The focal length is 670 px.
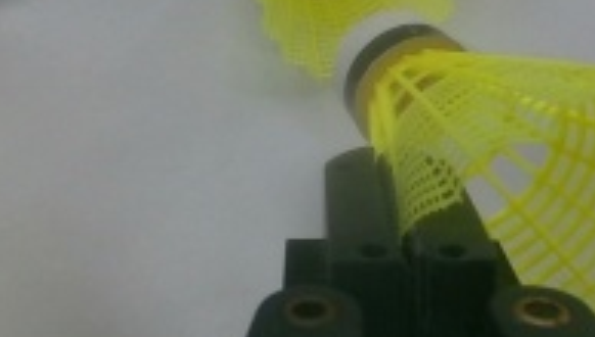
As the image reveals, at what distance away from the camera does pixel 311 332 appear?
0.220ft

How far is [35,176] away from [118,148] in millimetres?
26

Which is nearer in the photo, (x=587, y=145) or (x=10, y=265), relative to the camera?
(x=587, y=145)

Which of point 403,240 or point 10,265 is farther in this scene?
point 10,265

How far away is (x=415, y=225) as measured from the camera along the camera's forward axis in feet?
0.283

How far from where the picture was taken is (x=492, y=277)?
0.253 feet

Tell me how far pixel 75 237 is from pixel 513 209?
120mm

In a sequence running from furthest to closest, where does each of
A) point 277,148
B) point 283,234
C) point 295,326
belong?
point 277,148 > point 283,234 > point 295,326

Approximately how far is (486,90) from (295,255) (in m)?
0.052

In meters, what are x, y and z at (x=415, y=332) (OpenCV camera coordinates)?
(0.014, 0.020, 0.079)

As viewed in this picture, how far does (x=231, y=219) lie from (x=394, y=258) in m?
0.110

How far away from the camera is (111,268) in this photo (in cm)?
18.1

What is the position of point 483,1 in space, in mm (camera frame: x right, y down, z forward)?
(65, -58, 228)

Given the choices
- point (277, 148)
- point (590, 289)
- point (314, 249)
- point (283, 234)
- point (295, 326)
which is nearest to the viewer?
point (295, 326)

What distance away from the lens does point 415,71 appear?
121 millimetres

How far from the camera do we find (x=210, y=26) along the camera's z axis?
0.244 m

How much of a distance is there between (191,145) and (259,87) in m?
0.030

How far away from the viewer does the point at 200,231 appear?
18.4 centimetres

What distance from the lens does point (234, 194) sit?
190mm

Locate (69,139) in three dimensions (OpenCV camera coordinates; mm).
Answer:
(-73, -9, 216)

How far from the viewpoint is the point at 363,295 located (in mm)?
78

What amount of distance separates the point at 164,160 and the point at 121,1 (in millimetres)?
92
